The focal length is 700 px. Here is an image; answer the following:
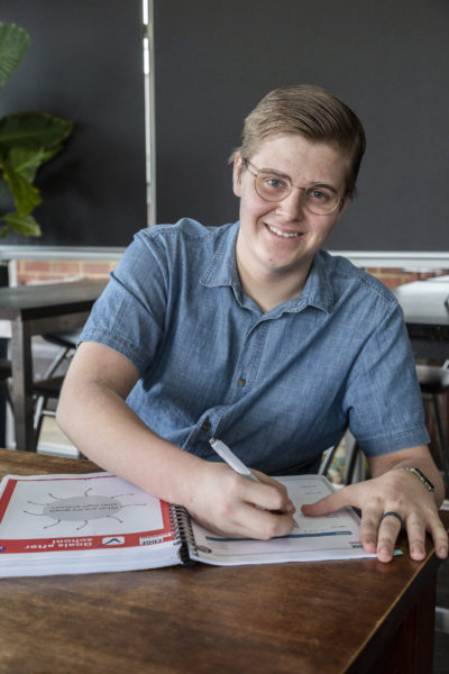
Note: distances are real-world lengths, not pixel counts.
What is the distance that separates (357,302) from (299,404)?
219 mm

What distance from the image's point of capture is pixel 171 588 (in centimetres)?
69

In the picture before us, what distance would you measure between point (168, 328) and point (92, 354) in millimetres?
183

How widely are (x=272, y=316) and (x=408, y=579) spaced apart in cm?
61

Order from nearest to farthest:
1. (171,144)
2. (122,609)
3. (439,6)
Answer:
(122,609), (439,6), (171,144)

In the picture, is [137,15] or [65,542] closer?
[65,542]

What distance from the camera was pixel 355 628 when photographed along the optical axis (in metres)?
0.61

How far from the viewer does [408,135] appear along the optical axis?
293 cm

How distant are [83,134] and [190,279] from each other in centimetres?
257

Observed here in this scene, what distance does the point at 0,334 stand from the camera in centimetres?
238

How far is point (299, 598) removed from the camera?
26.4 inches

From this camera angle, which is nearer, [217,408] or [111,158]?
[217,408]

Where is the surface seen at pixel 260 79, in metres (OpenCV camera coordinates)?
(0.17, -1.17, 3.18)

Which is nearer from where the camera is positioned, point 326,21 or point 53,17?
point 326,21

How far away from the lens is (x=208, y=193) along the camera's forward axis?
3355mm

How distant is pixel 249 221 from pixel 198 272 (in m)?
0.14

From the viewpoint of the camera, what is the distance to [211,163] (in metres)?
3.32

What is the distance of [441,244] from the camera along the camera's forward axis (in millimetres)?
2910

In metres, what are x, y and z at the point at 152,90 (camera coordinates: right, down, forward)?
(-0.35, -1.20, 3.40)

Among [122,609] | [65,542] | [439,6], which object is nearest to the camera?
[122,609]

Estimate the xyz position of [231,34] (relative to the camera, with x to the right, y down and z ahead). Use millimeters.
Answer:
(34, -1395, 3221)

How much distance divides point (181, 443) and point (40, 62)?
302cm

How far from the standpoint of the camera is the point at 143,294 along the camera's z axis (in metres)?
1.24
